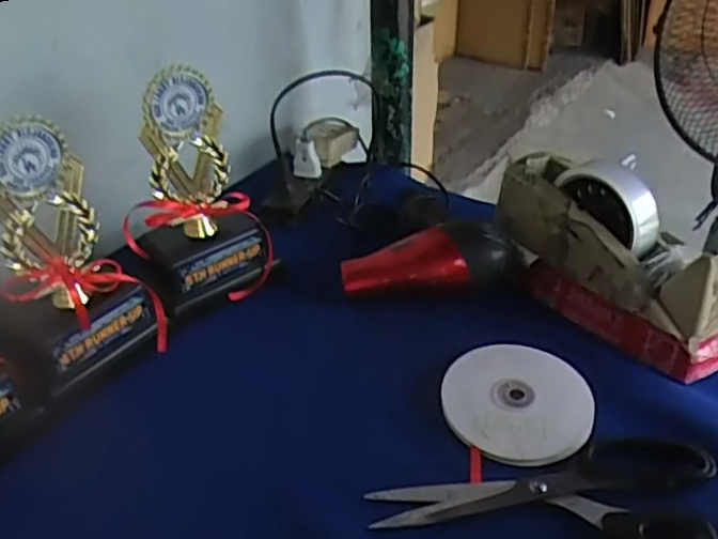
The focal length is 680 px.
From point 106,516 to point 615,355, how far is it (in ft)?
1.257

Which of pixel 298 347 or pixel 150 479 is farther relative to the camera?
pixel 298 347

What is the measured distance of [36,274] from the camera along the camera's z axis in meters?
0.495

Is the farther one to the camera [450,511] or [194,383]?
[194,383]

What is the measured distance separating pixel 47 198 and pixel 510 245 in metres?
0.362

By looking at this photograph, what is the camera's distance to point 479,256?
1.882ft

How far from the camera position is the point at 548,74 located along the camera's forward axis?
2.153m

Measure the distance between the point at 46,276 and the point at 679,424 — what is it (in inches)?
18.14

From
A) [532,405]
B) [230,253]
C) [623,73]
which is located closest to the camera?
[532,405]

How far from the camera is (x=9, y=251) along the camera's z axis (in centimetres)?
47.6

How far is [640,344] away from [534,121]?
4.715 feet

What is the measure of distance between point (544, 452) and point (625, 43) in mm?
1832

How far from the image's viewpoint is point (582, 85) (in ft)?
6.504

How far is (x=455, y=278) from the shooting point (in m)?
0.571

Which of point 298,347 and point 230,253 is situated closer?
point 298,347

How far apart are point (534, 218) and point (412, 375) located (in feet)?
0.570

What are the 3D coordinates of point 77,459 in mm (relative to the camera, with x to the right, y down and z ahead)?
(-193, 130, 469)

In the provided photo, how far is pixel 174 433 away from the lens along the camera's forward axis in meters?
0.480

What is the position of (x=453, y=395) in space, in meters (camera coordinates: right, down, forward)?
(0.070, 0.092, 0.502)

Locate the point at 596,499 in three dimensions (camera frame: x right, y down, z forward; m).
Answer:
(0.150, 0.145, 0.429)

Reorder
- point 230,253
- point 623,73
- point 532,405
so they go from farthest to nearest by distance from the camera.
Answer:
1. point 623,73
2. point 230,253
3. point 532,405

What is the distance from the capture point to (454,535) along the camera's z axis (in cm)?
42.0

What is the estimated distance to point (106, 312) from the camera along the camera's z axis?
0.520m
